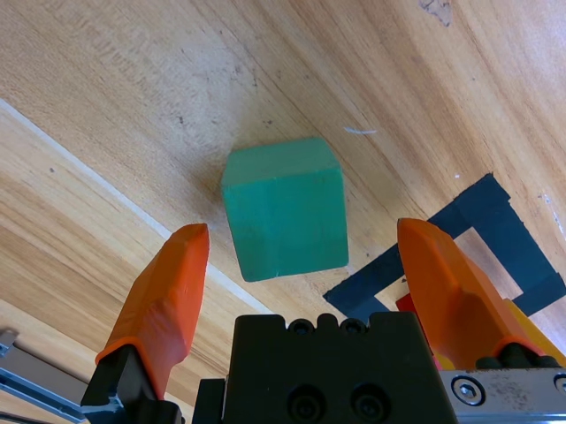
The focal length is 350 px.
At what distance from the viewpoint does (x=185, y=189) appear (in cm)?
15.7

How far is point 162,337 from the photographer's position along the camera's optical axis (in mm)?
96

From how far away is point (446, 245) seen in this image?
11.6 centimetres

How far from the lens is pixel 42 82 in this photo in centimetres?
13.3

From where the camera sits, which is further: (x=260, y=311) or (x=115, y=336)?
(x=260, y=311)

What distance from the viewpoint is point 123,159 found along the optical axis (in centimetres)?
14.8

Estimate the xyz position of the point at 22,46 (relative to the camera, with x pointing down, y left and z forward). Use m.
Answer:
(-0.062, 0.096, 0.127)

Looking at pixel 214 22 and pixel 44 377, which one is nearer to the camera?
pixel 214 22

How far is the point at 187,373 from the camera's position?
21.0 centimetres

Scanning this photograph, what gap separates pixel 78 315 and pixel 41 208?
2.51 inches

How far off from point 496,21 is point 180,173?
14.1 cm

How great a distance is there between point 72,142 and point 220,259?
8.3 cm

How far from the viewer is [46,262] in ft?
0.554

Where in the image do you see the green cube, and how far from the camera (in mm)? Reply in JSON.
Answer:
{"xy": [285, 208], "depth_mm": 119}

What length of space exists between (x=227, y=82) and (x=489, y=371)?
0.126 metres

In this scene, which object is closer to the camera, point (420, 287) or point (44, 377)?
point (420, 287)

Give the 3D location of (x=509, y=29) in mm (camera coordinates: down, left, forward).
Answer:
(-73, -89, 135)

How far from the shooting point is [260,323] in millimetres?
80
